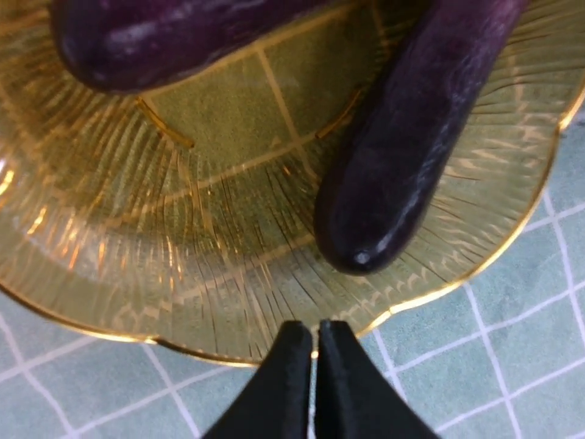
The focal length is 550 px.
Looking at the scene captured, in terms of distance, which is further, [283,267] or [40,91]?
[283,267]

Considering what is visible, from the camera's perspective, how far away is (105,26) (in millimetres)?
171

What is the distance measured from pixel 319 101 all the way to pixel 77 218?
10.8 centimetres

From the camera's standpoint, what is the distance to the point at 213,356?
0.21 meters

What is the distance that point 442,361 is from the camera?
26.5 cm

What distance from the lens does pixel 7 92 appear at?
0.21m

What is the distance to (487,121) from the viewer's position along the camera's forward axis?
8.92 inches

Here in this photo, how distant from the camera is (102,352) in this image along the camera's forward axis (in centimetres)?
24.1

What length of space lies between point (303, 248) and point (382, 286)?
0.04 m

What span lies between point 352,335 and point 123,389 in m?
0.18

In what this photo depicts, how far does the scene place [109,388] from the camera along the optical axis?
246 mm

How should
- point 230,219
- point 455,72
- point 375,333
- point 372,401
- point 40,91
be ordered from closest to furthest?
1. point 372,401
2. point 455,72
3. point 40,91
4. point 230,219
5. point 375,333

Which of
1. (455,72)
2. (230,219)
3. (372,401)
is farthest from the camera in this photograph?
(230,219)

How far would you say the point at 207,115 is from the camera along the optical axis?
0.733ft

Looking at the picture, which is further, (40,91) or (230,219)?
(230,219)

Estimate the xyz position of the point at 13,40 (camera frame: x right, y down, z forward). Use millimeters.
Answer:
(-101, -64, 202)

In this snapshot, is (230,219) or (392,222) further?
(230,219)

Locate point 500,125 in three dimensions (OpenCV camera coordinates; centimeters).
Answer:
(8.5, -3.8, 22.3)

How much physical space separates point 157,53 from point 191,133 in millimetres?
49

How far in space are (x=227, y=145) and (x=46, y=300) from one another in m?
0.09

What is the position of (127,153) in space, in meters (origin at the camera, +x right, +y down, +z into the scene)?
(-0.066, -0.026, 0.223)

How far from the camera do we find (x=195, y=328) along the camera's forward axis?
219mm

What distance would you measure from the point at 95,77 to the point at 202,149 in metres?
0.06
